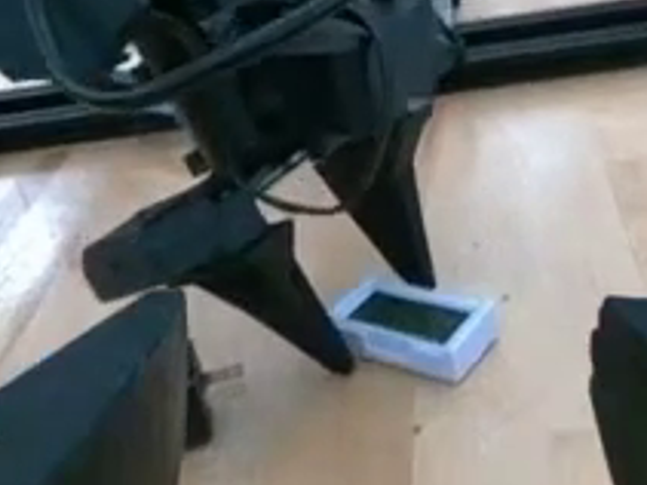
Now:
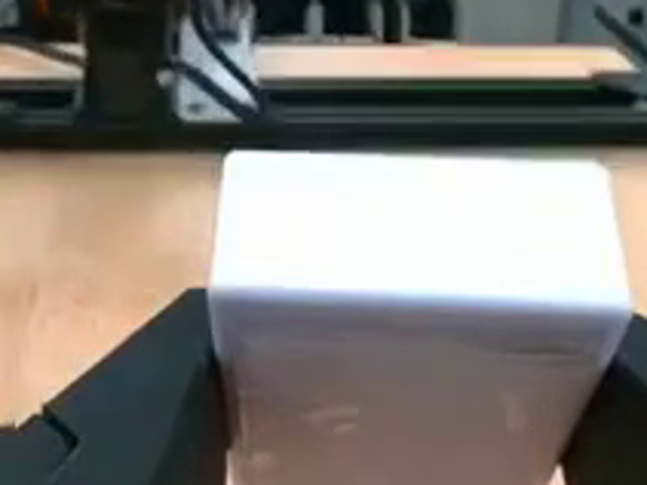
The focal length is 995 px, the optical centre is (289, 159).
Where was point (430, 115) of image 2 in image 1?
[635, 31]
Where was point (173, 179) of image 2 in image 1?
hidden
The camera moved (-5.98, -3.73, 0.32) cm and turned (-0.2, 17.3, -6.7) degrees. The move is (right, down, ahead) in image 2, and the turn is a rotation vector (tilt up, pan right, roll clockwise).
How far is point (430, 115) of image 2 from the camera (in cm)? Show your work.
In image 1: (635, 31)
Lens distortion: small
Without the rotation = (635, 31) rotated by (0.2, -17.3, 6.7) degrees = (334, 57)
Parallax in x = 334 − 430 = -96 px
Pixels from centre = 334 − 289 = 45 px
Depth = (focal length × move right − pixels from centre × move ahead) ÷ parallax = (995 × (-5.98) − 45 × 0.32) ÷ (-96) = (-5950.1 − 14.4) ÷ (-96) = -5964.5 ÷ (-96) = 62.1 cm
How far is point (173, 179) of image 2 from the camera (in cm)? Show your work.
In image 1: hidden, so can't triangulate
Depth by eye ≈ 57.9 cm
